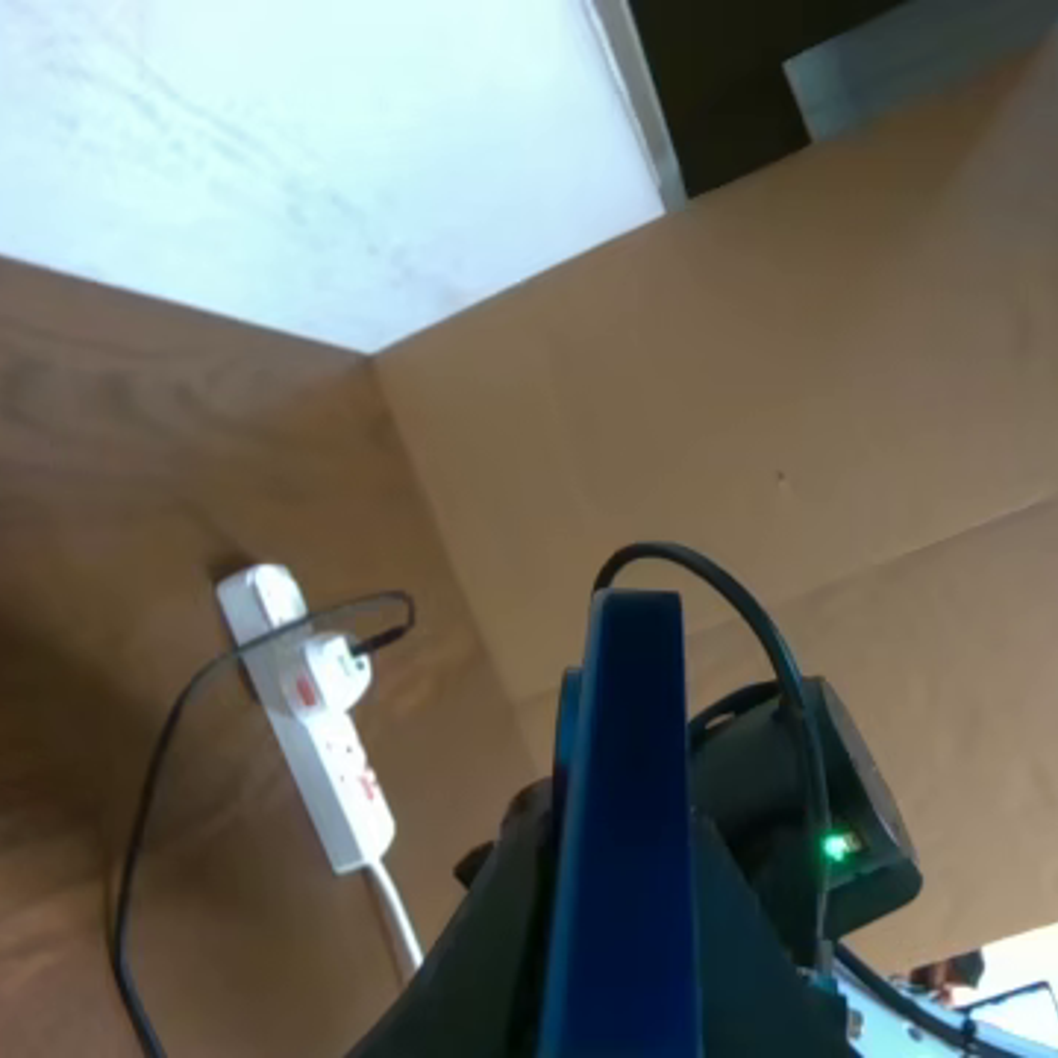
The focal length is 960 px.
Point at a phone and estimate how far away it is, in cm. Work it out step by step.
Pixel: (630, 794)
Edge pixels: (562, 824), (692, 824)
Size in pixels = 692 − 562 = 130 px
Actual size ≈ 1.0 cm
Depth = focal length × actual size / size in pixels = 960 × 1.0 / 130 = 7.4 cm
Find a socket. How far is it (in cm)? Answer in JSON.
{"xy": [336, 747], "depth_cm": 62.9}
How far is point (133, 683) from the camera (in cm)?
51.2
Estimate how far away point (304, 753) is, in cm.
61.2
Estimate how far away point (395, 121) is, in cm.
55.3
